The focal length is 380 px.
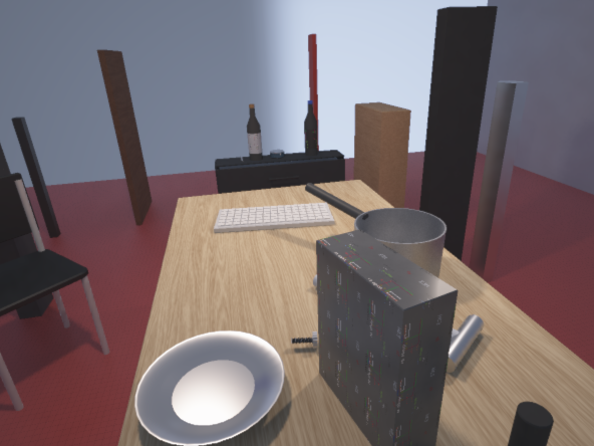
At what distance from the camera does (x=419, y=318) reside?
0.33m

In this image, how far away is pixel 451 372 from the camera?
1.669 ft

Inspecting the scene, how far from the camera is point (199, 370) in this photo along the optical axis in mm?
533

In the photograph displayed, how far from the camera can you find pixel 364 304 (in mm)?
372

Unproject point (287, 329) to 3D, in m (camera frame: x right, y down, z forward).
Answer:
(-0.015, 0.168, 0.608)

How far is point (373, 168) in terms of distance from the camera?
90.60 inches

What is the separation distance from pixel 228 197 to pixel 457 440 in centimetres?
92.7

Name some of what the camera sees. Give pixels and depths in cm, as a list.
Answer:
- keyboard (273,217): 99.2 cm
- box (383,342): 35.4 cm
- plate (209,388): 50.3 cm

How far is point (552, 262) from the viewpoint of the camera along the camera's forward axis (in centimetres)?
247.8

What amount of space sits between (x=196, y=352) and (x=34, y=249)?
2.11m

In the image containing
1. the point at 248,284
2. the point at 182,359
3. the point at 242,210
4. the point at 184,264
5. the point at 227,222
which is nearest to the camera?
the point at 182,359

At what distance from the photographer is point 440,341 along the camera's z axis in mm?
354

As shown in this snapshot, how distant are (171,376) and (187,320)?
131mm

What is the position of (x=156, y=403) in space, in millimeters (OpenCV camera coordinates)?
(-173, 220, 475)

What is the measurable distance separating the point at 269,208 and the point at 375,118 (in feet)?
4.47

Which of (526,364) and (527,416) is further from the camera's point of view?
(526,364)

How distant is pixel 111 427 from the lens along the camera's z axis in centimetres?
150.3

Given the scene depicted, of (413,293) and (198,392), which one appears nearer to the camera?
(413,293)
